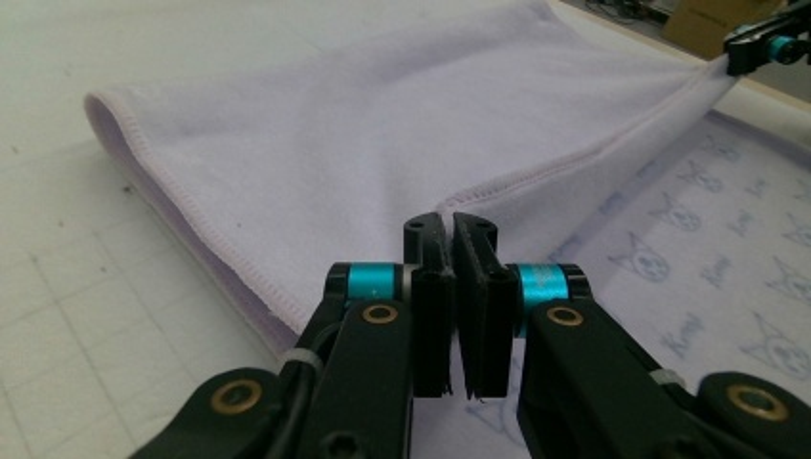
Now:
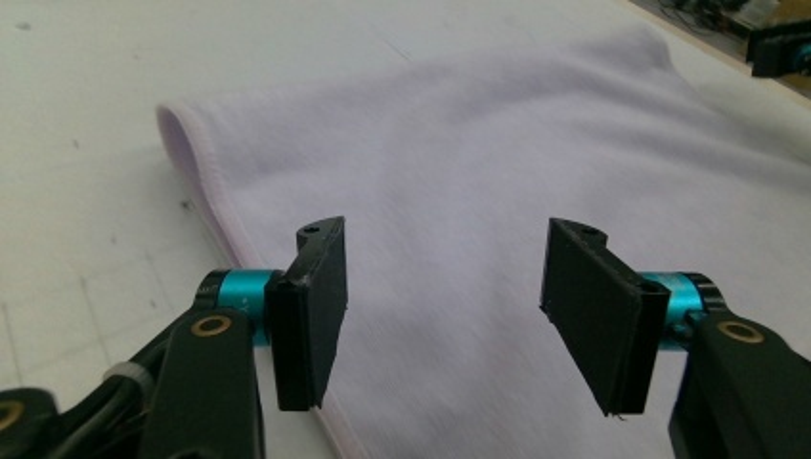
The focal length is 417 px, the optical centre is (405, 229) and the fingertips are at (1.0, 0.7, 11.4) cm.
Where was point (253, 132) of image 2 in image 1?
[177, 108]
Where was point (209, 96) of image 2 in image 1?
[134, 85]
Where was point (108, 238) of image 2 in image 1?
[55, 222]
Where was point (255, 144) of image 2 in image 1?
[180, 119]
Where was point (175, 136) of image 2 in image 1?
[104, 123]
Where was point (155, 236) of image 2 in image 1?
[101, 216]
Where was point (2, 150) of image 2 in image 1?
out of view
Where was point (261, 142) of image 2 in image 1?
[186, 116]
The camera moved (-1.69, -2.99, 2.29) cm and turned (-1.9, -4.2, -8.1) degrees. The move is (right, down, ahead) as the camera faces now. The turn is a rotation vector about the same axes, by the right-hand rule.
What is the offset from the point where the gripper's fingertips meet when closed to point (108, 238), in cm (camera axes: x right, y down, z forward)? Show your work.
Match in image 1: (55, 222)
Lens distortion: small
Corrected for the turn = (55, 222) rotated by (1.9, 4.2, 8.1) degrees = (108, 164)
Shift in y = 164 - 238 = -74 px
Pixels from centre = 164 - 229 = -65 px
Depth = (focal length * move down - pixels from centre * move ahead) / shift = (417 * (-2.99) - (-65) * 2.29) / (-74) = (-1246.83 - (-148.85)) / (-74) = -1097.98 / (-74) = 14.8 cm
Right of the camera ~ -10.7 cm
Down from the camera ~ 0.3 cm
Offset = (right, down, depth) - fingertips = (-10.7, 0.3, 14.8) - (1.0, 0.7, 11.4) = (-11.7, -0.4, 3.4) cm
Between the fingers? no
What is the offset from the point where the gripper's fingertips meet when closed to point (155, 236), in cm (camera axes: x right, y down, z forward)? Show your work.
Match in image 1: (101, 216)
Lens distortion: small
Corrected for the turn = (101, 216) rotated by (1.9, 4.2, 8.1) degrees = (150, 164)
Shift in y = 164 - 236 = -72 px
Pixels from centre = 164 - 229 = -65 px
Depth = (focal length * move down - pixels from centre * move ahead) / shift = (417 * (-2.99) - (-65) * 2.29) / (-72) = (-1246.83 - (-148.85)) / (-72) = -1097.98 / (-72) = 15.2 cm
Right of the camera = (x - centre x) * depth / focal length = (155 - 405) * 15.2 / 417 = -9.1 cm
Down from the camera = (y - centre y) * depth / focal length = (236 - 229) * 15.2 / 417 = 0.3 cm
Offset = (right, down, depth) - fingertips = (-9.1, 0.3, 15.2) - (1.0, 0.7, 11.4) = (-10.1, -0.4, 3.8) cm
Between the fingers? no
